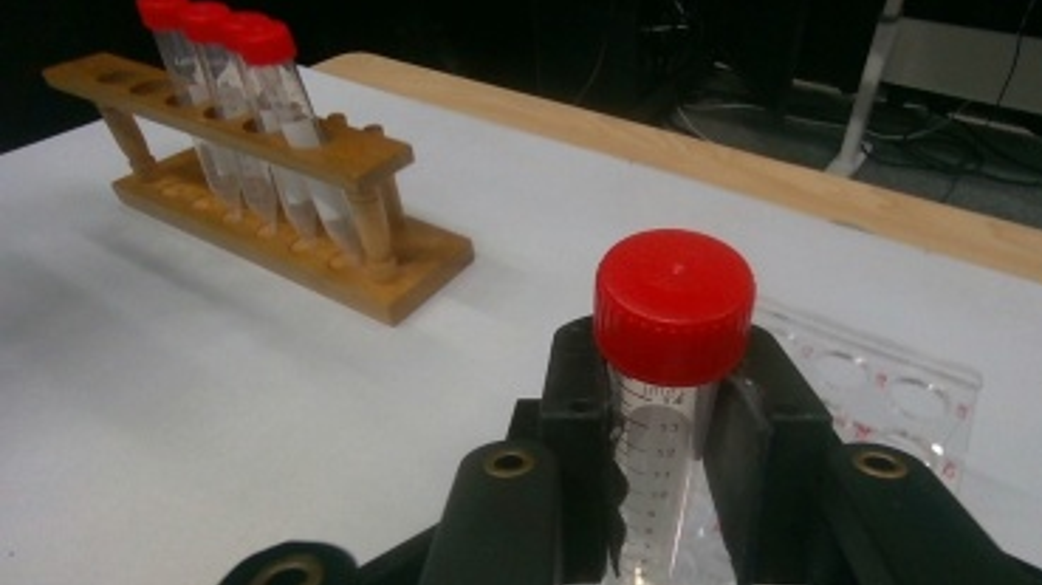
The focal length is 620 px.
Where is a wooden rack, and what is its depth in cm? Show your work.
Location: (416, 255)
Opposite edges: (46, 71), (467, 265)
Size in pixels = √((467 - 46)² + (265 - 71)²) = 464 px
True size ≈ 25.7 cm
Depth = focal length · true size / size in pixels = 620 · 25.7 / 464 = 34.3 cm
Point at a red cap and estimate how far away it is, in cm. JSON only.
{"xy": [676, 286], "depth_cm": 7.2}
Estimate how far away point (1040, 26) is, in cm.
153.9
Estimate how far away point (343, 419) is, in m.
0.270
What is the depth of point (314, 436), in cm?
26.3
